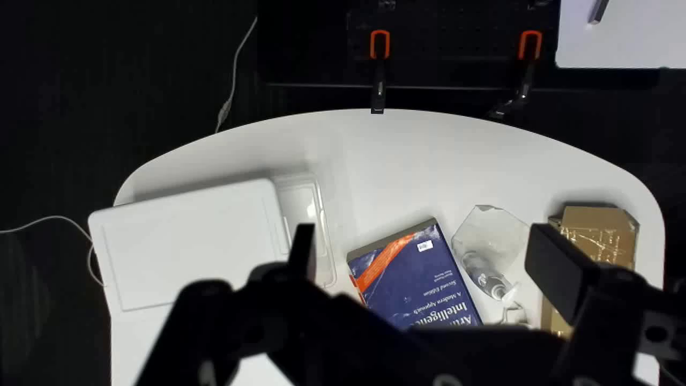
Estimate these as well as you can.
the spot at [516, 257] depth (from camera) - 753 millimeters
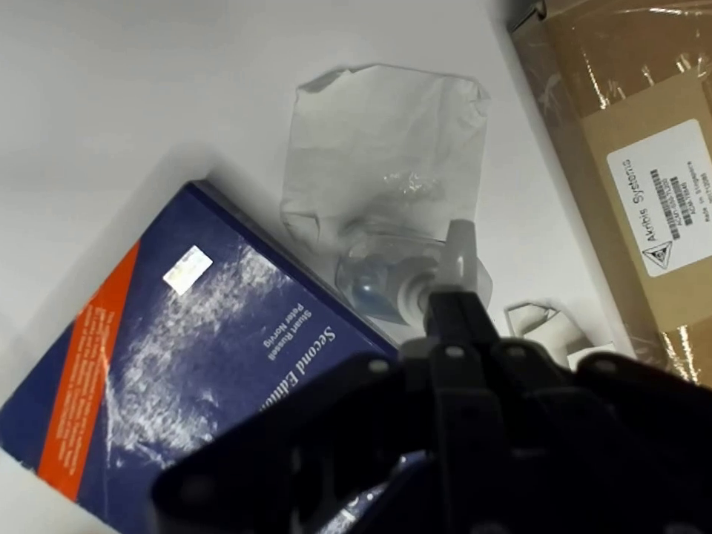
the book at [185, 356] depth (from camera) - 286 millimeters
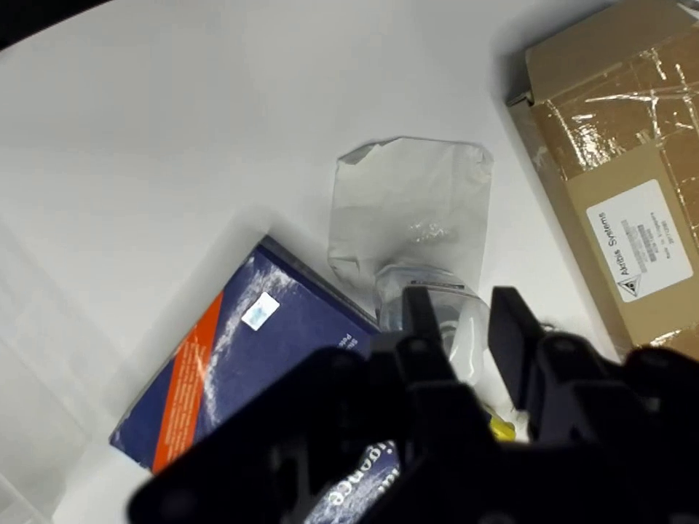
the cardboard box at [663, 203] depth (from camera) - 372 millimeters
